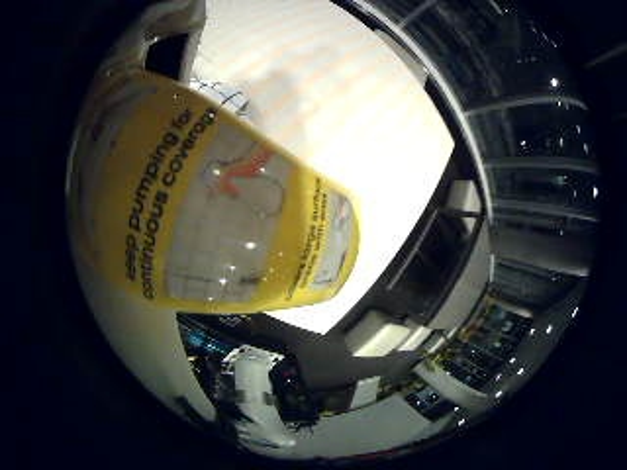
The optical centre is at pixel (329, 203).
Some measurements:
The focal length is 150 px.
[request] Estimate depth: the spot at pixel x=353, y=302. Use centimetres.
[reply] 36.9
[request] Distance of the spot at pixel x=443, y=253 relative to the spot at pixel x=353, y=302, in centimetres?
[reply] 169.2
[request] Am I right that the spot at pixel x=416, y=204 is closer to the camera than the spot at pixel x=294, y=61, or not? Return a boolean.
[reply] false
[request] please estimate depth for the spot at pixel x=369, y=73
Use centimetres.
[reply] 37.8
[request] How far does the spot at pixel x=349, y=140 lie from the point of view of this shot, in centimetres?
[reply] 35.8
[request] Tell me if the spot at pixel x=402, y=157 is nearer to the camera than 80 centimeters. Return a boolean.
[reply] true
